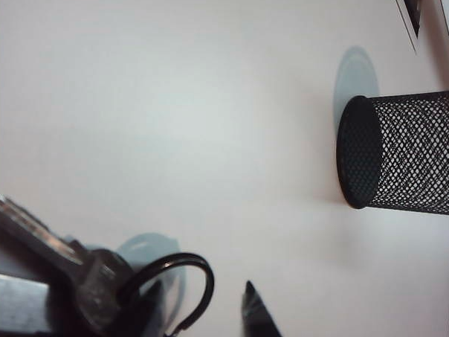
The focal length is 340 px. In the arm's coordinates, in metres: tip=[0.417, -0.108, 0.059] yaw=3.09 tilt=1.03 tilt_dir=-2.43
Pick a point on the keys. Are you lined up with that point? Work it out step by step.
Keys: at (85, 289)
Where the gripper would land if lowered vertically: (161, 283)
Gap right in the picture ≈ -0.021 m
Gap up in the picture ≈ 0.001 m
Picture right, in the arm's axes = (cos(yaw), sin(yaw)) = (cos(3.09), sin(3.09)) = (-0.999, 0.052)
Picture up, in the arm's axes = (-sin(yaw), cos(yaw)) = (-0.052, -0.999)
Move = gap right * picture right + gap up * picture up = -0.021 * (-0.999, 0.052) + 0.001 * (-0.052, -0.999) = (0.021, -0.002) m
Target = tip + move = (0.417, -0.108) + (0.021, -0.002) = (0.438, -0.110) m
Length of the move = sqrt(0.021^2 + (-0.002)^2) = 0.021 m
Lined up (within 0.02 m)? 0.021 >= 0.02, so no
